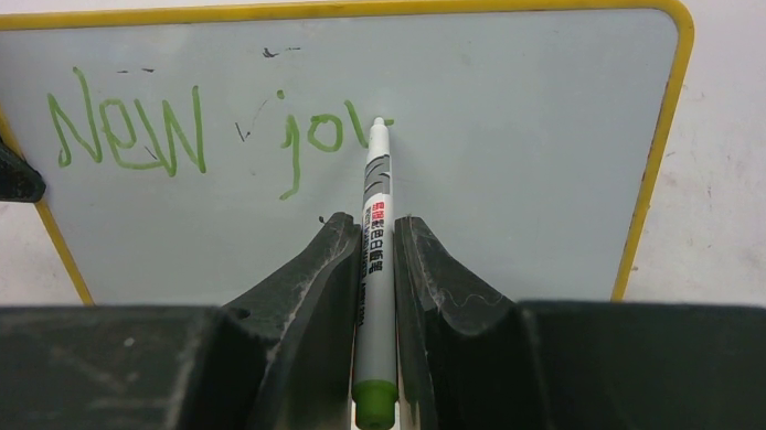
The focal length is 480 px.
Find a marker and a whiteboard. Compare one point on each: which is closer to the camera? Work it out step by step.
Marker: pixel (374, 393), depth ~ 9.3 cm
Whiteboard: pixel (185, 116), depth ~ 21.7 cm
Compare the depths: 9.3 < 21.7
Closer: marker
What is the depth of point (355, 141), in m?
0.220
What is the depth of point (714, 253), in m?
0.337
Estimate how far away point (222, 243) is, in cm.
25.1
